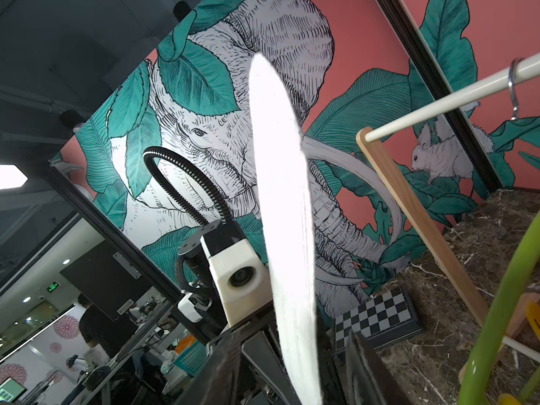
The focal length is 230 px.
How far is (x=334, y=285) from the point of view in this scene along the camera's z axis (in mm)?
786

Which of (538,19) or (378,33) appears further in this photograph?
(378,33)

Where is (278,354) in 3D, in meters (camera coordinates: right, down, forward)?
(0.007, 0.108, 0.174)

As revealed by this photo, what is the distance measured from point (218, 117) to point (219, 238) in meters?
0.589

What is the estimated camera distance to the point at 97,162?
0.732 m

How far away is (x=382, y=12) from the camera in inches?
25.57

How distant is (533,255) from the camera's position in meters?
0.136

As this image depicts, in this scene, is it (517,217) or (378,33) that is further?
(378,33)

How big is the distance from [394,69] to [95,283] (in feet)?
3.874

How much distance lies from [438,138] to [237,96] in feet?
2.081

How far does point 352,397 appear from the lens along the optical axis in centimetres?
8.0

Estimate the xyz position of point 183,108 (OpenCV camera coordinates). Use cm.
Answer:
(-24.1, -24.8, 69.6)

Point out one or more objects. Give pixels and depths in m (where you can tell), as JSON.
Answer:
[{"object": "lime-green hanger", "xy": [522, 254]}, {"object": "chequered board", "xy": [378, 316], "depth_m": 0.600}]

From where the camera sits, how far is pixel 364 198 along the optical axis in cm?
73.5

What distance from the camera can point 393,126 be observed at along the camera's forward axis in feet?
0.908

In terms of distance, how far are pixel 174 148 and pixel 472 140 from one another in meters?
0.910

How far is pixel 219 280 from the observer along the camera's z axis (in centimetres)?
16.3

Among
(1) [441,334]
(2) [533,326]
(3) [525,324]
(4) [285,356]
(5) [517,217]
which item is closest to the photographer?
(4) [285,356]
